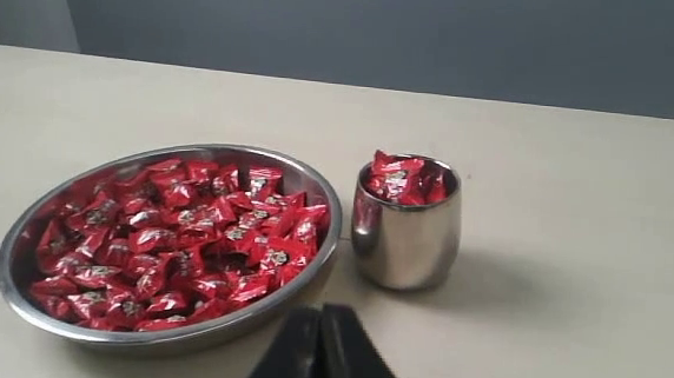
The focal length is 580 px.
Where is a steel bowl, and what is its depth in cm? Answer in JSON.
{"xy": [14, 270], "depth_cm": 37.7}
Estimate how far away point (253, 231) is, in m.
0.433
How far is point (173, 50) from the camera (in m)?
1.154
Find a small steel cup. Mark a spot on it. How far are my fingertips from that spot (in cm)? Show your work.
Where the fingertips would meet: pixel (320, 347), depth ≈ 12.0 cm
Small steel cup: pixel (404, 245), depth ≈ 36.5 cm
Ahead = object depth − fingertip depth = 36.5 − 12.0 = 24.5 cm
Right of the fingertips ≈ 5.2 cm
Down from the fingertips ≈ 0.1 cm
Distance = √(ahead² + right² + down²) = √(24.5² + 5.2² + 0.1²) = 25.0 cm
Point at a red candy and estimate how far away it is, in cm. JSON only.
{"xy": [164, 246], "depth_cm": 42.4}
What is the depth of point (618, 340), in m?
0.357
